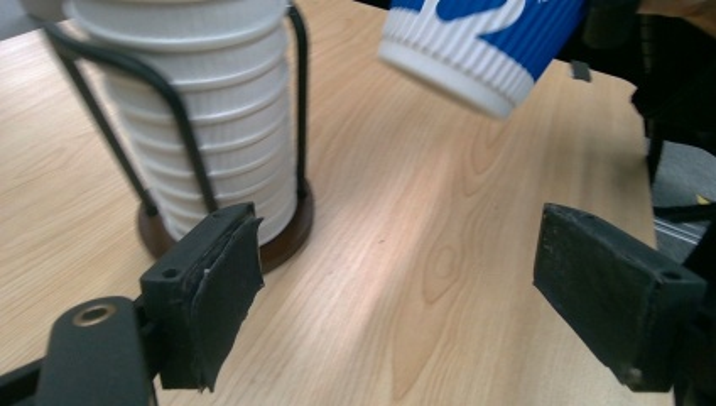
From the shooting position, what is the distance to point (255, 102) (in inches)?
5.84

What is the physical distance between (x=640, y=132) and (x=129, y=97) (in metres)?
0.425

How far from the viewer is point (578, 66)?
441 millimetres

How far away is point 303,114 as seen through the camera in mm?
192

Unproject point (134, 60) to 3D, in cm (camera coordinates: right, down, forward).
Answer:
(-7.2, -4.6, 11.7)

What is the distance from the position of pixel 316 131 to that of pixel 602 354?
0.262 meters

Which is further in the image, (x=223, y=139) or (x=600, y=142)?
(x=600, y=142)

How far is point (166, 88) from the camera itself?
0.121m

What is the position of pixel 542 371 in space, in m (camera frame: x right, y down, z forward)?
(0.096, 0.087, 0.187)

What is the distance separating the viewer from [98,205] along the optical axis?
23.2 centimetres

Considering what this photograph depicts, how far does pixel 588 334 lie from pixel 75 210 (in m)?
0.273

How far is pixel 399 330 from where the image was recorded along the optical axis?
7.70 inches

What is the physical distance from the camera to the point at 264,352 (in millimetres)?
182

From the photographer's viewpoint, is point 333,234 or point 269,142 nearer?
point 269,142

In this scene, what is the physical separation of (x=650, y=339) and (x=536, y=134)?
0.306 metres

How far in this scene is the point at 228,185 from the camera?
6.56 inches

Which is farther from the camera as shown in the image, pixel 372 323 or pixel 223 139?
pixel 372 323
